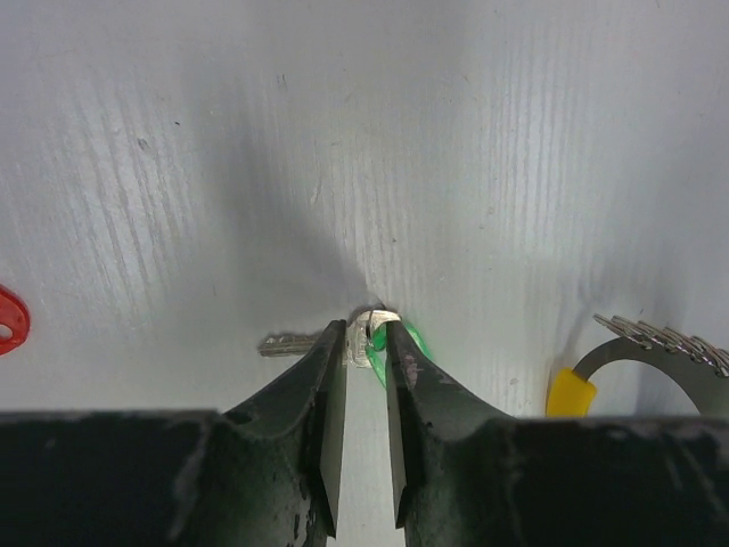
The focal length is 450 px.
Depth to the point at (271, 98), please. 12.9 cm
Depth to the point at (116, 406), please. 14.9 cm
Depth to the point at (395, 130), please. 14.2 cm
